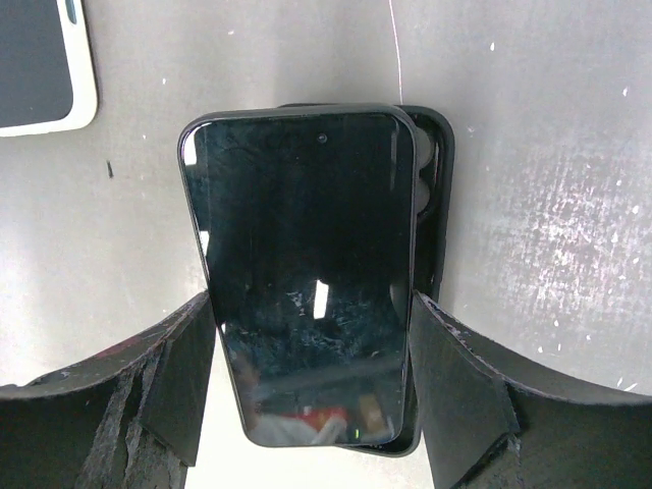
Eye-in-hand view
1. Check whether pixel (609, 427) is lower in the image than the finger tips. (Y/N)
Y
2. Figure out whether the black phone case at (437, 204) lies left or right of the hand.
right
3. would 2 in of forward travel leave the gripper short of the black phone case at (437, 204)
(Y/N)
N
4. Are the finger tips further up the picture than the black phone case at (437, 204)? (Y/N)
N
